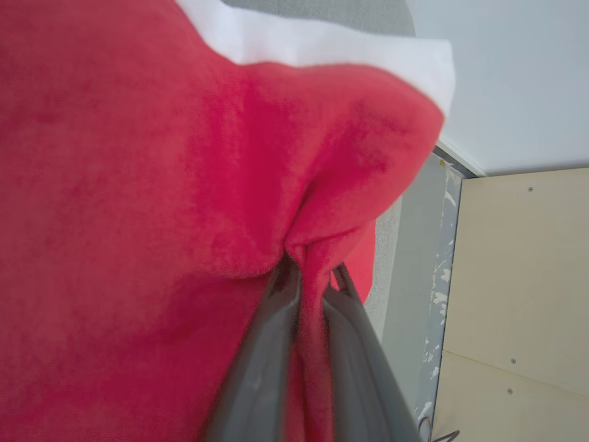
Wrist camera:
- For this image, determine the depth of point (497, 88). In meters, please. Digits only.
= 0.546
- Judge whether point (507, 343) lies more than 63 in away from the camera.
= no
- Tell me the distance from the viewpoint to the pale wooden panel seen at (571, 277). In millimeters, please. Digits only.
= 589
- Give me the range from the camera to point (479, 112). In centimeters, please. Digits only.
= 62.0
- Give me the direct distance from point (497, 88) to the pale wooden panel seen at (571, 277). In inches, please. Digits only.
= 17.4
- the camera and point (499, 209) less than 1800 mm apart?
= yes
